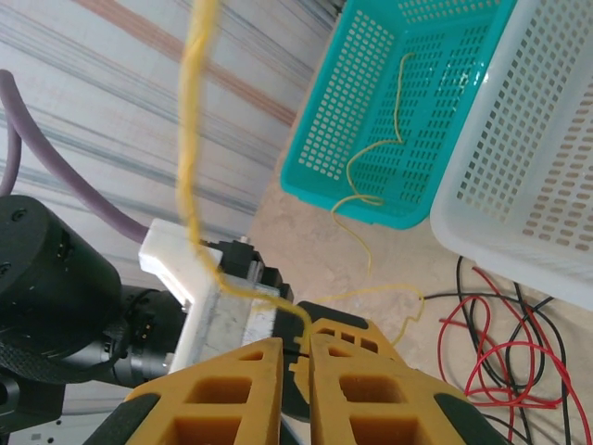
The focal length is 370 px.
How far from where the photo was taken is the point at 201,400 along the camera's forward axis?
70 millimetres

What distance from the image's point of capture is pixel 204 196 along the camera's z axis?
77.2cm

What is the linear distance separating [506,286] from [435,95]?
0.278 m

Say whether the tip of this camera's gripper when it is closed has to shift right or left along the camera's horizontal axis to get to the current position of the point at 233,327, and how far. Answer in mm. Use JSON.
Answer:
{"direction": "left", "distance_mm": 21}

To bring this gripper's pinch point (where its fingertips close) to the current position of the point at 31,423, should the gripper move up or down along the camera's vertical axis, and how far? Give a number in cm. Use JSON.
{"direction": "down", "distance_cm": 7.7}

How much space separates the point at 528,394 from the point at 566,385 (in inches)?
2.04

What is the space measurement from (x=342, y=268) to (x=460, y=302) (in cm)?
18.9

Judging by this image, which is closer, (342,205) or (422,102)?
(342,205)

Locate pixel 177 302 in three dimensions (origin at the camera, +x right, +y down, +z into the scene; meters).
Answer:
(-0.063, 0.045, 0.197)

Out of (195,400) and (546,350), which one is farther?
(546,350)

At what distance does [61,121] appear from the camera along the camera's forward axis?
1.939ft

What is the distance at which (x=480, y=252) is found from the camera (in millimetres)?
308

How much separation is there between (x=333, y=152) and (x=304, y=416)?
0.468m

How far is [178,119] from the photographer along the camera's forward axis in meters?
0.694

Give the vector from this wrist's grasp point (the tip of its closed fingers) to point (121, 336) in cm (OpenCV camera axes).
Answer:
(-8.4, 2.3, 8.2)

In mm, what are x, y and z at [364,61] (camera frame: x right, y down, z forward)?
(111, -250, 573)

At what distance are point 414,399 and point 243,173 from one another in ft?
2.518

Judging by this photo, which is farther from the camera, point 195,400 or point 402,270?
point 402,270

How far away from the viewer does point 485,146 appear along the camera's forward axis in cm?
35.3

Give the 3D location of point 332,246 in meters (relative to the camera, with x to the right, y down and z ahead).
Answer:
(0.060, 0.041, 0.584)

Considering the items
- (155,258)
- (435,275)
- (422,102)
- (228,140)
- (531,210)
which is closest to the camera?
(155,258)

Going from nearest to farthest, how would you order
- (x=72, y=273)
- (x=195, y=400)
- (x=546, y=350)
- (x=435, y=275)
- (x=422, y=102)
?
1. (x=195, y=400)
2. (x=72, y=273)
3. (x=546, y=350)
4. (x=435, y=275)
5. (x=422, y=102)

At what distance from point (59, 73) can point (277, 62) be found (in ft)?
1.330

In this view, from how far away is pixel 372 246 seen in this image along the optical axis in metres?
0.526

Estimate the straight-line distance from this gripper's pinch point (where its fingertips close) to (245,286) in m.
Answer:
0.042

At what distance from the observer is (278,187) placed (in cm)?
73.8

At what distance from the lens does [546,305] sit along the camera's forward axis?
35.3 centimetres
